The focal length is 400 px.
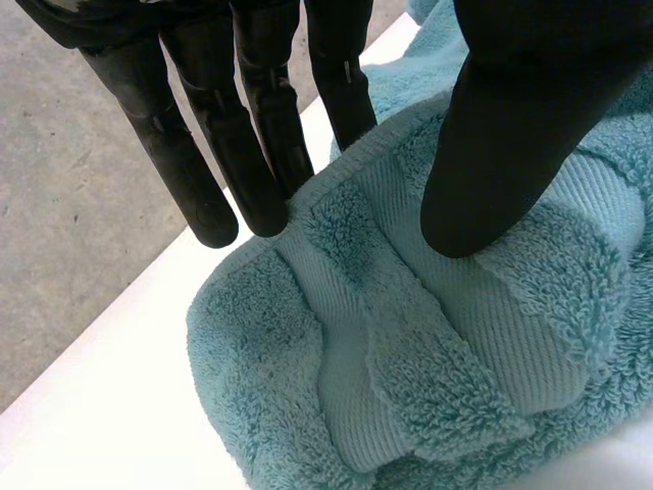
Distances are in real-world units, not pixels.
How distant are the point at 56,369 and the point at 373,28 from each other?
2.291ft

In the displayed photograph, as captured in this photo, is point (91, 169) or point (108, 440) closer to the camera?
point (108, 440)

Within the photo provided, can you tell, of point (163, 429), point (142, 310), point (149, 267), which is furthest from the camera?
point (149, 267)

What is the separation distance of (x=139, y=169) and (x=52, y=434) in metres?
0.31

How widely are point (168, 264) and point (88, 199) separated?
0.12 metres

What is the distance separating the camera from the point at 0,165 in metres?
0.43

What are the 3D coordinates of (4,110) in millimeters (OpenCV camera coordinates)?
(-346, -147, 425)

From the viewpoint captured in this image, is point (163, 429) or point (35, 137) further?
point (35, 137)

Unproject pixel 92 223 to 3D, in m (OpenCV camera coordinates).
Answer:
(-0.284, -0.031, 0.480)

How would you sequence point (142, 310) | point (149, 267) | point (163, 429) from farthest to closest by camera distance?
point (149, 267)
point (142, 310)
point (163, 429)

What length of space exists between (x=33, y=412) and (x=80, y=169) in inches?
10.48

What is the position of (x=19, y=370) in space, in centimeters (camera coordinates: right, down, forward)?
(-34.8, 13.8, 44.9)

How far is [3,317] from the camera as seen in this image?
43.8 centimetres

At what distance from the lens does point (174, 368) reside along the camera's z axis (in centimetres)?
30.9

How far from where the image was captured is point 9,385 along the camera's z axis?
44.5cm

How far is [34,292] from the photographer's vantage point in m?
0.45

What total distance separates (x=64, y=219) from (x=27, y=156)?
3.04 inches

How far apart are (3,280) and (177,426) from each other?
323 millimetres

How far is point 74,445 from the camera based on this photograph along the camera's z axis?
0.30 meters

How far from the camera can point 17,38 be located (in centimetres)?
42.7

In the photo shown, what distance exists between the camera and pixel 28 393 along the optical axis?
1.431 feet

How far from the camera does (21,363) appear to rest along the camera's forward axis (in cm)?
45.0

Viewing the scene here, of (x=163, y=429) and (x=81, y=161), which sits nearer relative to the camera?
(x=163, y=429)
